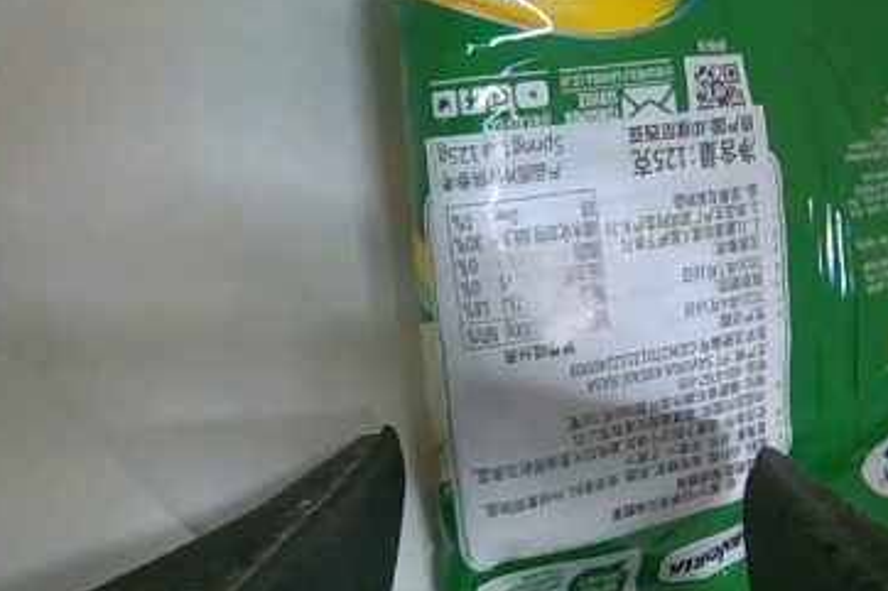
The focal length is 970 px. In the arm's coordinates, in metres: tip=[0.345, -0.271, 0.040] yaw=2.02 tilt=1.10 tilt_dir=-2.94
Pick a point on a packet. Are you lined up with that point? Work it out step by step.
Packet: at (719, 96)
Where the gripper would land, going straight down: (563, 470)
Offset right in the image ≈ 0.018 m
Offset up in the image ≈ 0.057 m
Image right, in the arm's axes = (cos(yaw), sin(yaw)) = (cos(2.02), sin(2.02)) = (-0.434, 0.901)
Image up, in the arm's axes = (-sin(yaw), cos(yaw)) = (-0.901, -0.434)
Move = offset right * image right + offset up * image up = 0.018 * (-0.434, 0.901) + 0.057 * (-0.901, -0.434) = (-0.059, -0.009) m
New position = tip + move = (0.345, -0.271) + (-0.059, -0.009) = (0.286, -0.280) m
Distance to move = sqrt((-0.059)^2 + (-0.009)^2) = 0.060 m
Lined up (within 0.02 m)? 0.060 >= 0.02, so no
